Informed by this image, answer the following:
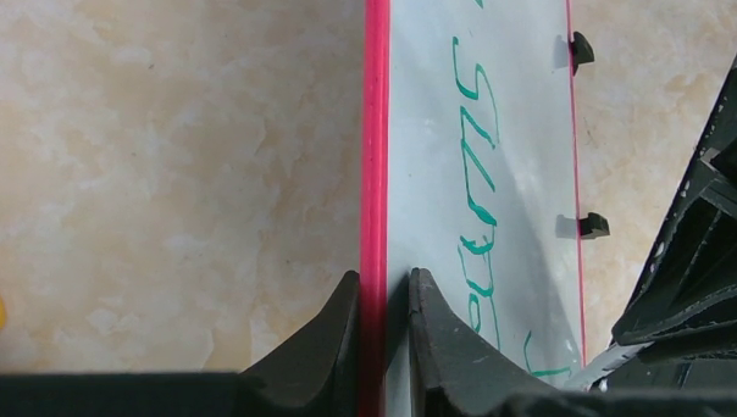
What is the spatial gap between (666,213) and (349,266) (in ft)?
0.91

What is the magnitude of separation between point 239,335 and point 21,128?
0.19m

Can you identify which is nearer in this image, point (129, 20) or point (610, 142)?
point (129, 20)

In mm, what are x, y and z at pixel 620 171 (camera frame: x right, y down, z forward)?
(214, -31, 438)

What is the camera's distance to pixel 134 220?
1.137 ft

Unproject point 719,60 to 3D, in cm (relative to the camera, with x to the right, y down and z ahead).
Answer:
(33.4, -14.1, 48.7)

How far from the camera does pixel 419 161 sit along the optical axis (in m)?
0.16

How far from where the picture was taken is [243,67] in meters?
0.38

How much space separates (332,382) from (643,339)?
207mm

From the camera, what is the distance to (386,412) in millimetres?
122

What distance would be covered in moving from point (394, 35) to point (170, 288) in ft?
0.84

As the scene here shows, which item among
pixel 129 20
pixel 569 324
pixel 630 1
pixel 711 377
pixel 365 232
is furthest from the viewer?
pixel 630 1

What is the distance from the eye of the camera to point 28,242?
0.33 metres

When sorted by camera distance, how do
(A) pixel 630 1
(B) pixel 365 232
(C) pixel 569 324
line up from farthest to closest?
(A) pixel 630 1 → (C) pixel 569 324 → (B) pixel 365 232

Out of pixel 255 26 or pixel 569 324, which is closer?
pixel 569 324

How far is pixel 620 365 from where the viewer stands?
255 mm

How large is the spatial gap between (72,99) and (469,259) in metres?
0.30

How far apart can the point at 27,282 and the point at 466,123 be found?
0.942 feet

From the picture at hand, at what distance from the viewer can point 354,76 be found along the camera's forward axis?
0.40m

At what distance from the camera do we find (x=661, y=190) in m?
0.44

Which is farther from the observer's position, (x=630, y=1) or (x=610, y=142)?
(x=630, y=1)

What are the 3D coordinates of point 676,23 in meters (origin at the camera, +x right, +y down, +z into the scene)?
(0.290, -0.174, 0.483)

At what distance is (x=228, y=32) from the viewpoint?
38.5 cm
